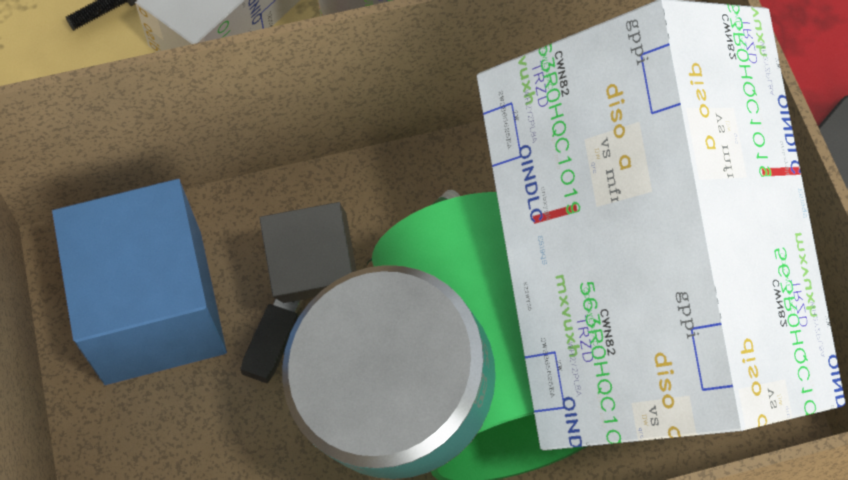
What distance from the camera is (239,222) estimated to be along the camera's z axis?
2.417 feet

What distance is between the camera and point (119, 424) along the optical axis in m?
0.685

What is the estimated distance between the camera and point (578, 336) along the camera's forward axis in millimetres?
550

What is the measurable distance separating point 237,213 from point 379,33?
0.134 meters

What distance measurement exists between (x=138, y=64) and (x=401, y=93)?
0.471 ft

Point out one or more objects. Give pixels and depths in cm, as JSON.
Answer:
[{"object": "cube", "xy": [307, 250], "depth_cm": 65.4}, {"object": "box", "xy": [659, 229], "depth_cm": 51.6}]

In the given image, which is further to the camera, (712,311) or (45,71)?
(45,71)

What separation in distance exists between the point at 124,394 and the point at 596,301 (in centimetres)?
26.9

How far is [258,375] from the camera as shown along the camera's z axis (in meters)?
0.688

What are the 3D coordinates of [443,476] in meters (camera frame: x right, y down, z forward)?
(0.009, 0.106, 0.626)

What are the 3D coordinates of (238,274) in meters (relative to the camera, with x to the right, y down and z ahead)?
(-0.096, 0.018, 0.723)

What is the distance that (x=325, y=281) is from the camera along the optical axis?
0.652m

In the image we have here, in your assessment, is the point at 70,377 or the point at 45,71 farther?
the point at 45,71

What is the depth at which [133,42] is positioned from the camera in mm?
796

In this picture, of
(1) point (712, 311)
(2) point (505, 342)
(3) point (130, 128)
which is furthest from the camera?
(3) point (130, 128)

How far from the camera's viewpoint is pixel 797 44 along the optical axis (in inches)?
31.17

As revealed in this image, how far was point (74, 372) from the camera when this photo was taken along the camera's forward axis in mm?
698

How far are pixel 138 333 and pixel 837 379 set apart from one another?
316mm
